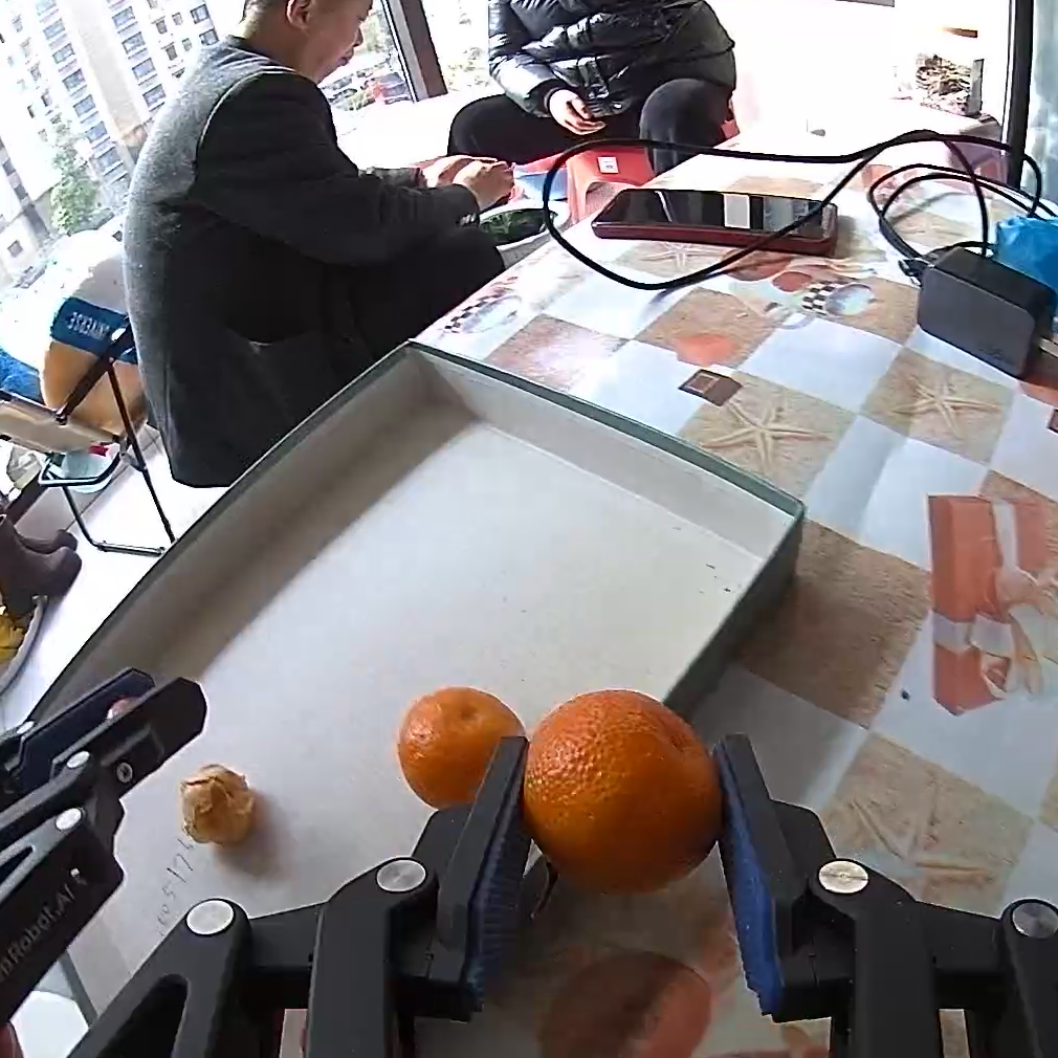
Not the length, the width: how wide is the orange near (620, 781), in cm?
3.2 cm
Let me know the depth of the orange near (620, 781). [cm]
9.5 cm
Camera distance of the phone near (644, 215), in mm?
382 mm
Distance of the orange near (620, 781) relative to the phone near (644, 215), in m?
0.400 m
